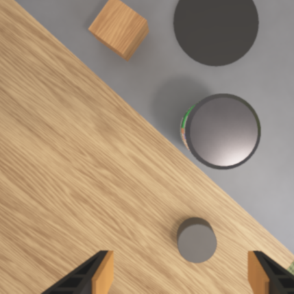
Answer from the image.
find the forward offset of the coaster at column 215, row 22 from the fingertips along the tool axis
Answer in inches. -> Around 10.5 in forward.
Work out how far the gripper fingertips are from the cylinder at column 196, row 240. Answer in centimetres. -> My estimate: 25.5 cm.
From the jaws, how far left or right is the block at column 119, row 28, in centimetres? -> Probably 6.5 cm left.
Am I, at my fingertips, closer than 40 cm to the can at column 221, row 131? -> Yes.
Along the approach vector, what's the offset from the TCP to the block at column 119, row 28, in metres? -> Roughly 0.223 m.
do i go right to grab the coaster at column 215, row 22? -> Yes.
